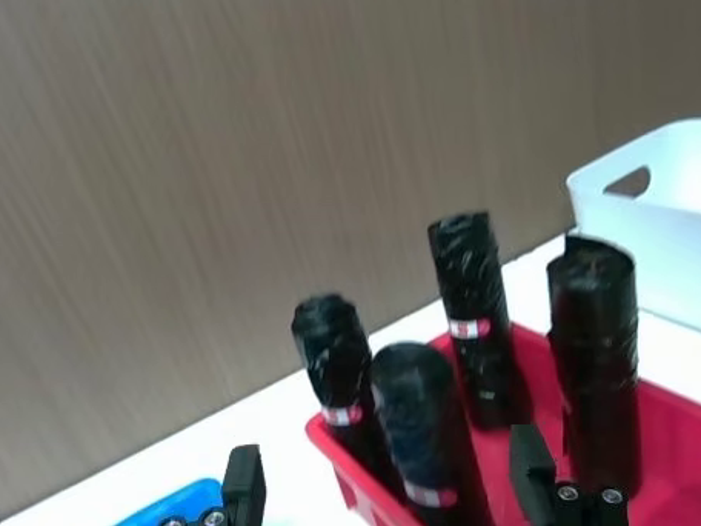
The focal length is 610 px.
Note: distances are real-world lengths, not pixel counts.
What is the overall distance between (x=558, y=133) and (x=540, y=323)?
0.23m

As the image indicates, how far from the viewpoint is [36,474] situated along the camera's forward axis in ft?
1.72

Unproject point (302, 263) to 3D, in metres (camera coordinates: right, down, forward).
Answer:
(-0.046, 0.001, 0.580)

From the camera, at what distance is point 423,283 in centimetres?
65.2

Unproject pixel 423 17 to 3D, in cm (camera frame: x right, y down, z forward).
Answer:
(6.8, -23.0, 56.2)

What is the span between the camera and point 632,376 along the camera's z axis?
0.34m

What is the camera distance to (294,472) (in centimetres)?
48.8

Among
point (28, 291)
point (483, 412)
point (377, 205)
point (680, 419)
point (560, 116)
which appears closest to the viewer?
point (680, 419)

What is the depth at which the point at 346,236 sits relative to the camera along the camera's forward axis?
59.3cm

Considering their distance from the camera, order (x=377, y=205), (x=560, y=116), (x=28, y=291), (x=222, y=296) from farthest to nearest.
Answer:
(x=560, y=116) → (x=377, y=205) → (x=222, y=296) → (x=28, y=291)

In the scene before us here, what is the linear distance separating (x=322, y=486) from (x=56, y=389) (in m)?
0.24

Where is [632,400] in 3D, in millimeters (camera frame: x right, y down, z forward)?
(165, 81, 351)

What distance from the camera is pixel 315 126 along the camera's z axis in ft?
1.79

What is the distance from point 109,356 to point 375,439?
261 millimetres

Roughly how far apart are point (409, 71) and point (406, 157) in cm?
8.2

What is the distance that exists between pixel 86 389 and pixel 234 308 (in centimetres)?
14.2

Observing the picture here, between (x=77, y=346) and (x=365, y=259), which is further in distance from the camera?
(x=365, y=259)

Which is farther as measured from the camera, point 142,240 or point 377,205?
point 377,205

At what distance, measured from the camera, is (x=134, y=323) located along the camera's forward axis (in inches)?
20.69

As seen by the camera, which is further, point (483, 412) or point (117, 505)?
point (117, 505)

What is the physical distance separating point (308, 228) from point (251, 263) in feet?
0.21

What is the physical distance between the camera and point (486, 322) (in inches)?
16.71

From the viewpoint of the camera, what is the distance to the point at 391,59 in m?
0.56
